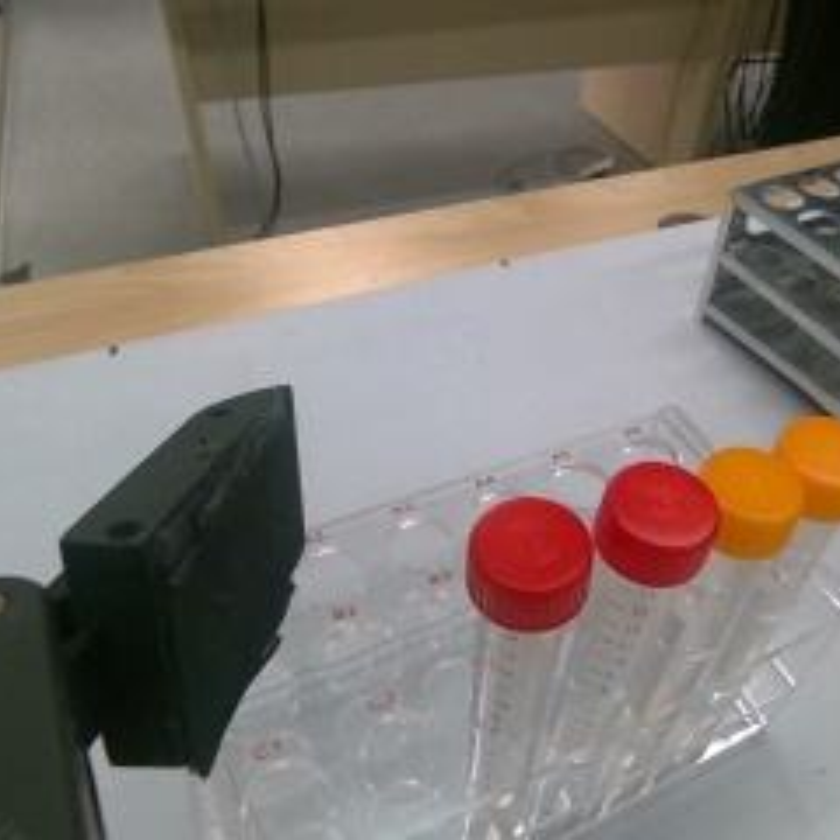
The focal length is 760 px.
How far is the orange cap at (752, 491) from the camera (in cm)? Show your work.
True size ≈ 2.1 cm
Edges: (752, 449), (752, 558)
Size in pixels = 558 - 449 = 109 px
Depth = focal length × true size / size in pixels = 760 × 2.1 / 109 = 14.6 cm
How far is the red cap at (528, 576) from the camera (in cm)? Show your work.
True size ≈ 2.2 cm
Edges: (528, 498), (528, 631)
Size in pixels = 631 - 498 = 133 px
Depth = focal length × true size / size in pixels = 760 × 2.2 / 133 = 12.6 cm
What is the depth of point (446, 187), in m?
1.922
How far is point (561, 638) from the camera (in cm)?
13.1
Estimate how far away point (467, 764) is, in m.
0.156
